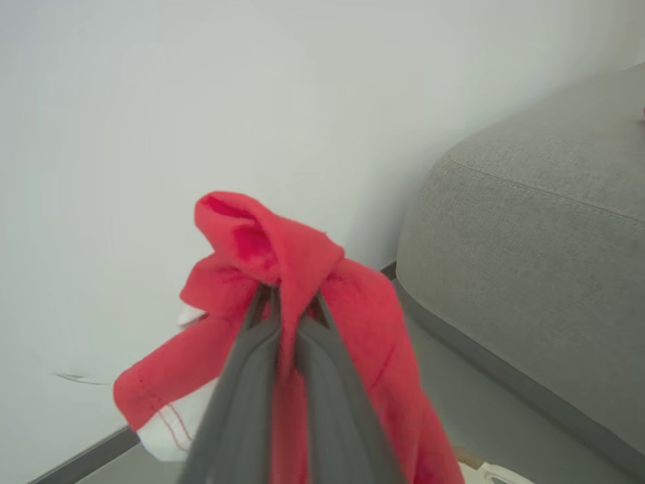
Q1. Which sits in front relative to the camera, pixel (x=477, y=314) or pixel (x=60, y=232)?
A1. pixel (x=60, y=232)

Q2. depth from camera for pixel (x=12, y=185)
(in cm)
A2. 24.4 cm

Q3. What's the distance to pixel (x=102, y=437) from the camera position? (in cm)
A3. 43.0 cm

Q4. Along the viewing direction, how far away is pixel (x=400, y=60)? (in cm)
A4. 44.3 cm

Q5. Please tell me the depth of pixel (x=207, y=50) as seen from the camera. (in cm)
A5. 29.1 cm

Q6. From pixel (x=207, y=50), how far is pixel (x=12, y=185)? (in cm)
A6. 20.8 cm

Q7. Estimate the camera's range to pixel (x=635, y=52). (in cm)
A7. 99.2 cm

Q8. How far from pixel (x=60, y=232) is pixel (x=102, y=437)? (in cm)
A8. 32.6 cm

